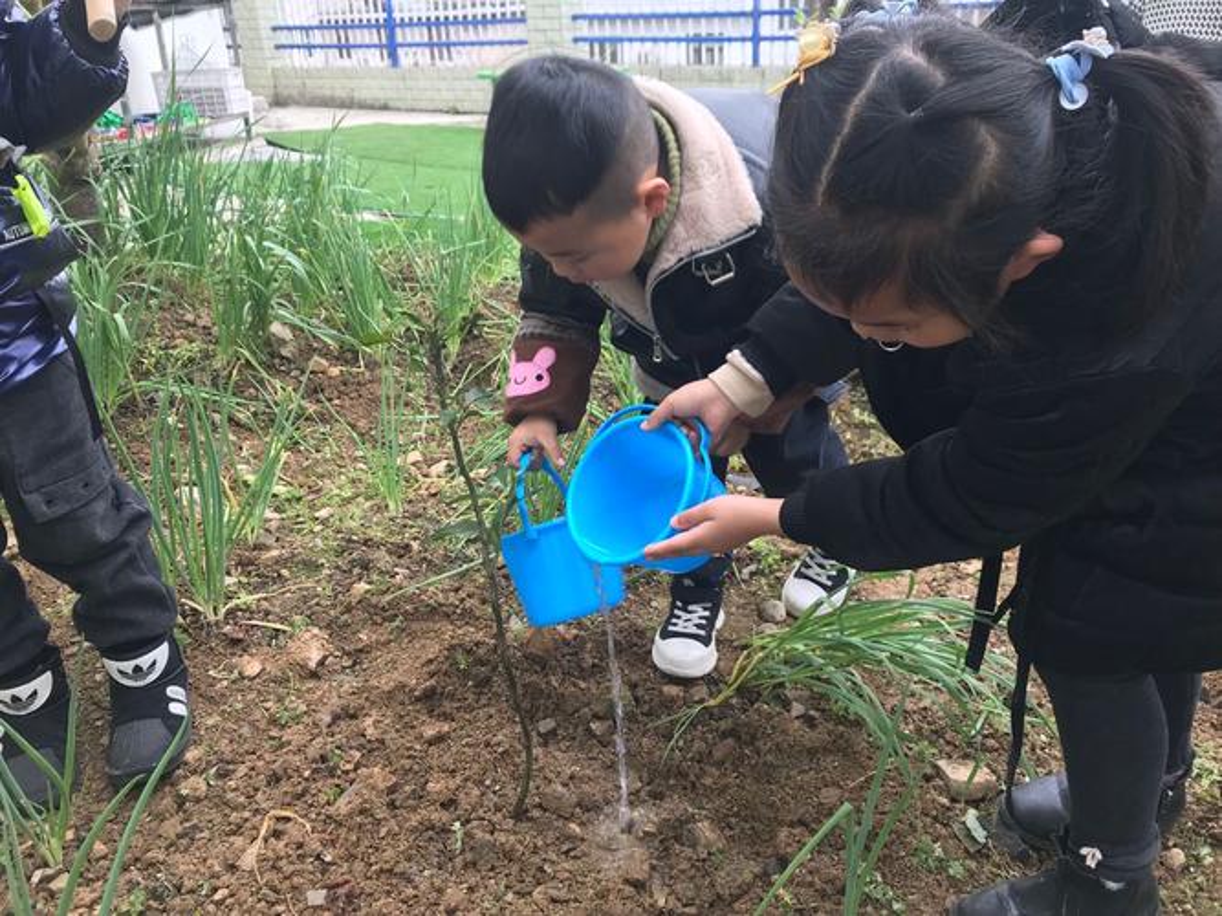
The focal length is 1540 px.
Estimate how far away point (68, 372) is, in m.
1.74
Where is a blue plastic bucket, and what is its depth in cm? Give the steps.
Pixel: (556, 567)
Endpoints: (523, 457), (583, 616)
Size in the image = √((583 − 523)² + (616 − 457)²) = 170 px
Real size ≈ 19.4 cm
Distance = focal length × real size ÷ size in the image = 1540 × 19.4 ÷ 170 = 175.7 cm
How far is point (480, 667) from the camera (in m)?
1.92
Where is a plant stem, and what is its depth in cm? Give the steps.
Pixel: (490, 568)
Endpoints: (431, 330), (523, 814)
Size in the image = √((523 − 431)² + (814 − 330)²) = 493 px
Real size ≈ 46.5 cm
Distance = focal length × real size ÷ size in the image = 1540 × 46.5 ÷ 493 = 145.3 cm
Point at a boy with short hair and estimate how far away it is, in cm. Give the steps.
Pixel: (654, 275)
Endpoints: (578, 61), (709, 671)
Size in the image = √((709 − 578)² + (671 − 61)²) = 624 px
Real size ≈ 71.6 cm
Distance = focal length × real size ÷ size in the image = 1540 × 71.6 ÷ 624 = 176.7 cm
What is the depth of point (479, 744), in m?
1.81
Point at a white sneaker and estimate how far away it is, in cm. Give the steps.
Pixel: (689, 632)
Endpoints: (675, 676), (704, 588)
Size in the image = √((704 − 675)² + (676 − 588)²) = 93 px
Real size ≈ 11.7 cm
Distance = focal length × real size ÷ size in the image = 1540 × 11.7 ÷ 93 = 193.7 cm
